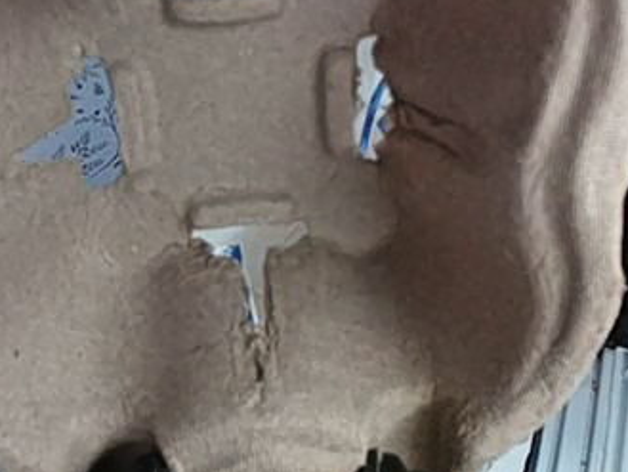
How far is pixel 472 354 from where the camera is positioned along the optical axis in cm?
9.5

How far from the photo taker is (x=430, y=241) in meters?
0.105

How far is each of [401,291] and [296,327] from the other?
0.019 m

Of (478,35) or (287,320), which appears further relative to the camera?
(287,320)

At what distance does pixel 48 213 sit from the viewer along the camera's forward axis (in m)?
0.095

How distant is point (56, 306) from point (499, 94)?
72 millimetres

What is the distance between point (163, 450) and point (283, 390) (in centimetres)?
1.9

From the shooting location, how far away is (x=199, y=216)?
0.380ft

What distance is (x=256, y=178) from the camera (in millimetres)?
116

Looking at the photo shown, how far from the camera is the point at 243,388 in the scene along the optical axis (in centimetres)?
9.3

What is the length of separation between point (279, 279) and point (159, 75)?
0.041 meters

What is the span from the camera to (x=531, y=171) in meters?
0.076

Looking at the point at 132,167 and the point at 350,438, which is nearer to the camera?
the point at 350,438

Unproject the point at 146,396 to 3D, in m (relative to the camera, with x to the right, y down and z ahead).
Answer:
(-0.025, 0.025, 0.094)

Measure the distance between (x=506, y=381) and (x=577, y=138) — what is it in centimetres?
3.6

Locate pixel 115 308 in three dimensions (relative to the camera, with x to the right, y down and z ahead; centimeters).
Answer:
(-3.2, 1.2, 10.3)

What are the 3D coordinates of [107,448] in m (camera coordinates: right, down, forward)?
(-0.030, 0.032, 0.091)

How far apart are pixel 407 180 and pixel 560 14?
0.149ft

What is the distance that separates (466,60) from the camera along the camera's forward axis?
3.36 inches

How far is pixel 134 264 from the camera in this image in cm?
10.9

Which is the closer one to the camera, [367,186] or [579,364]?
[579,364]
